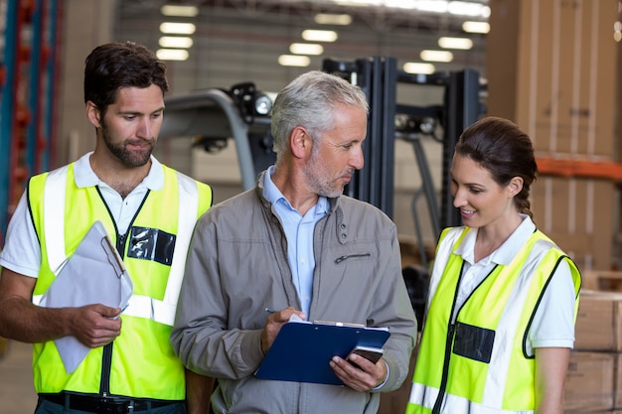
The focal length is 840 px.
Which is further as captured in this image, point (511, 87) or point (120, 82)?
point (511, 87)

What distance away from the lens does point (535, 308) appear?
89.0 inches

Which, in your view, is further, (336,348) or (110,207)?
(110,207)

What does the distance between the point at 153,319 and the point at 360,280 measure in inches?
24.6

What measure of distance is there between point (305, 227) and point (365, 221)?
0.17 meters

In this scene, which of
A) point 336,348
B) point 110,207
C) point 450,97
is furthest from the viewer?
point 450,97

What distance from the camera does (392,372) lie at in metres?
2.18

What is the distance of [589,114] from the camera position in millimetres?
5547

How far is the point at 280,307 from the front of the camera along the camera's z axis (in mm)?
2219

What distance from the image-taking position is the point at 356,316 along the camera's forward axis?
2.26 meters

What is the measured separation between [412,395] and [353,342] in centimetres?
57

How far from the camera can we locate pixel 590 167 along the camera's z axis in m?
5.46

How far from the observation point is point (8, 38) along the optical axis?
30.3 ft

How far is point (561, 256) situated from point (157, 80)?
125cm

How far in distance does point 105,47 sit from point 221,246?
0.69m

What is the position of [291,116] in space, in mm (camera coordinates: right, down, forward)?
(-53, -247, 2285)

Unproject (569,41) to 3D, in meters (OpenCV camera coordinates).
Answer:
(1.70, -1.09, 5.48)

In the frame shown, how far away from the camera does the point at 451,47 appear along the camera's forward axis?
78.1 feet

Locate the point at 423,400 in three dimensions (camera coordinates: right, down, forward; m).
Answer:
(0.33, 0.57, 2.44)

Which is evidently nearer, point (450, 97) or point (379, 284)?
point (379, 284)

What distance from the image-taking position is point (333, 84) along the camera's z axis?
2262 mm

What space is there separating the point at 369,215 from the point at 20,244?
101cm

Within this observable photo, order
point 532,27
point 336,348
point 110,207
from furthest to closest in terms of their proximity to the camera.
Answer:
point 532,27
point 110,207
point 336,348
